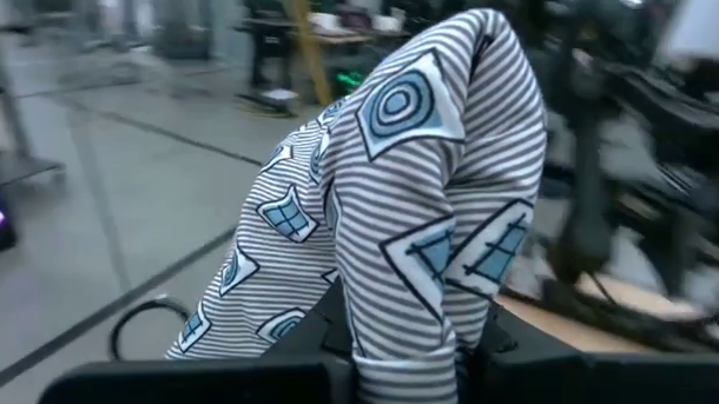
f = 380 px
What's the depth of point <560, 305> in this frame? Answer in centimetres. 64.4 cm
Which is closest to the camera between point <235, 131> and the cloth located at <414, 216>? the cloth located at <414, 216>
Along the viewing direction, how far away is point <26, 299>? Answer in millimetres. 1638 mm
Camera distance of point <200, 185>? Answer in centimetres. 272.3 cm
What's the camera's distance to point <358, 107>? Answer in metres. 0.076 m
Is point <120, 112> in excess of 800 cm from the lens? no
